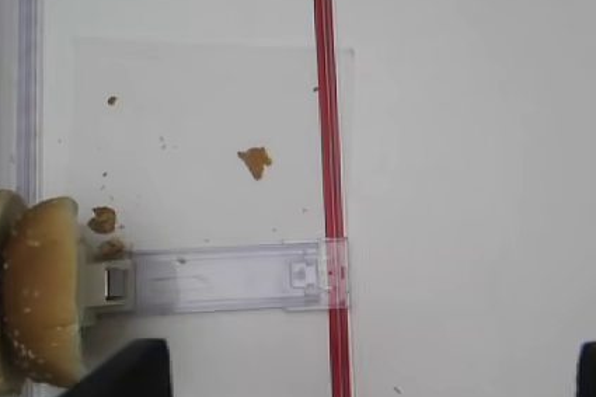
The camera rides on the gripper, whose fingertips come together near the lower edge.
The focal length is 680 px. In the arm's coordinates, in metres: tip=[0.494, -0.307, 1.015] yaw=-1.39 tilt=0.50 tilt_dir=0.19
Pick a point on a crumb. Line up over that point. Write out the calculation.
Crumb: pixel (257, 159)
Going straight down, the gripper lands at: (371, 322)
Error right in the image ~ -0.063 m
Error up in the image ~ 0.089 m
Image right, in the arm's axes = (cos(yaw), sin(yaw)) = (cos(-1.39), sin(-1.39)) = (0.180, -0.984)
Image up, in the arm's axes = (-sin(yaw), cos(yaw)) = (0.984, 0.180)
Move = error right * image right + error up * image up = -0.063 * (0.180, -0.984) + 0.089 * (0.984, 0.180) = (0.076, 0.078) m
Goal = tip + move = (0.494, -0.307) + (0.076, 0.078) = (0.570, -0.229) m
Length of the move = sqrt(0.076**2 + 0.078**2) = 0.109 m
Lined up to begin with (within 0.02 m)? 0.109 >= 0.02, so no
